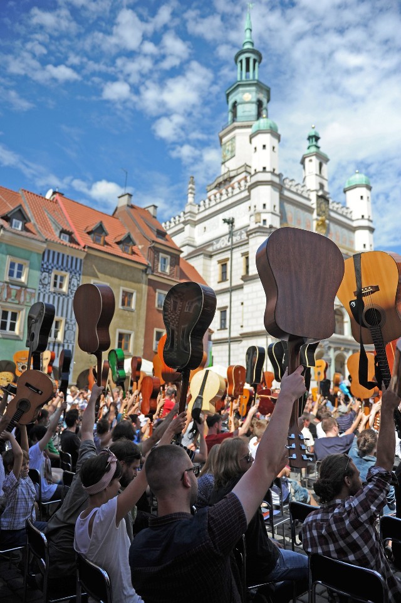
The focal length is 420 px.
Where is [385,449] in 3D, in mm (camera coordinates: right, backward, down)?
(1132, -2604, 909)

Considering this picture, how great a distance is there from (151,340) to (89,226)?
346 inches

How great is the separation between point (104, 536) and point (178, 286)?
1.83 m

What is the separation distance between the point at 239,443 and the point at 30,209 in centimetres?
2608

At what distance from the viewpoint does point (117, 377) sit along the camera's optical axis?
333 inches

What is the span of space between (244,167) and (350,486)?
45569 millimetres

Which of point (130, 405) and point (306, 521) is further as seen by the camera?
point (130, 405)

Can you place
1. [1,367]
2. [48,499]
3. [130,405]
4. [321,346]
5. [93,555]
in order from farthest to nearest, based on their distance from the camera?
[321,346] > [1,367] > [130,405] > [48,499] > [93,555]

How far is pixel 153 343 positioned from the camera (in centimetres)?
2941

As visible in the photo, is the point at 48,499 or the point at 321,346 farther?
the point at 321,346

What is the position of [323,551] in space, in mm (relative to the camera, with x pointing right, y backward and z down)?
(820, -2826, 1666)

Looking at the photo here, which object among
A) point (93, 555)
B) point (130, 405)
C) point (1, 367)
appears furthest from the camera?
point (1, 367)

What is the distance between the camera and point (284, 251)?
2219 mm

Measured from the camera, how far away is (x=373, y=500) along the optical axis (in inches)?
102

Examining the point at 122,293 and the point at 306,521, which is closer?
the point at 306,521

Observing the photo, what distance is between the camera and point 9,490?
13.9ft

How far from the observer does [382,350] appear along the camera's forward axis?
3.03 m

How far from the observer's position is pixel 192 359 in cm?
324

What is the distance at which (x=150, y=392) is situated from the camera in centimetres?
823

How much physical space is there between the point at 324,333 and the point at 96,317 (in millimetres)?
2874

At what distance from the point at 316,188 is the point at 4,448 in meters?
42.4

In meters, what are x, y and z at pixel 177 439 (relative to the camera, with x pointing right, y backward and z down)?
(-0.18, -3.41, 1.11)

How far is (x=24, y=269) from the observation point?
23656 millimetres
